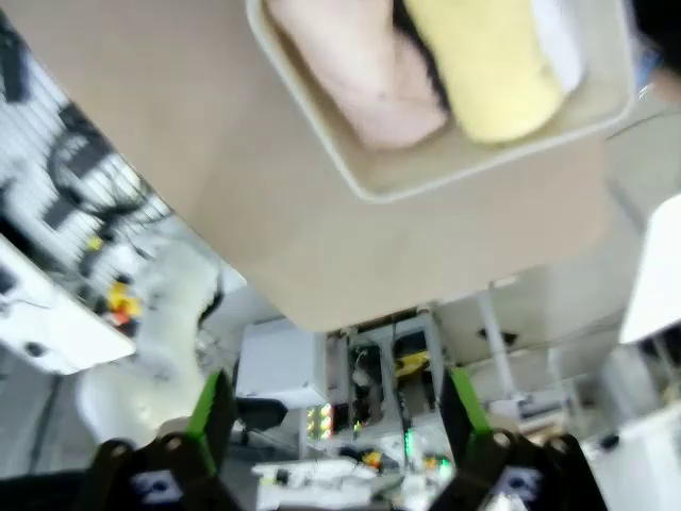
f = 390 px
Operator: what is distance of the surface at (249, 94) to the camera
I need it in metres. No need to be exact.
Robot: 0.40 m
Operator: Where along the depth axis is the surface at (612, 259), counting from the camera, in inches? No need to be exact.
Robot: 82 in
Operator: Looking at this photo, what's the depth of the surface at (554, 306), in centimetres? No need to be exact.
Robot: 243 cm
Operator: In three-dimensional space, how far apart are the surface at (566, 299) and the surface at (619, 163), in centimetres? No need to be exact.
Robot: 117 cm
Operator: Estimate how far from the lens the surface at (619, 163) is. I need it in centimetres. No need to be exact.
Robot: 150 cm
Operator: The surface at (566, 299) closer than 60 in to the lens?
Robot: No
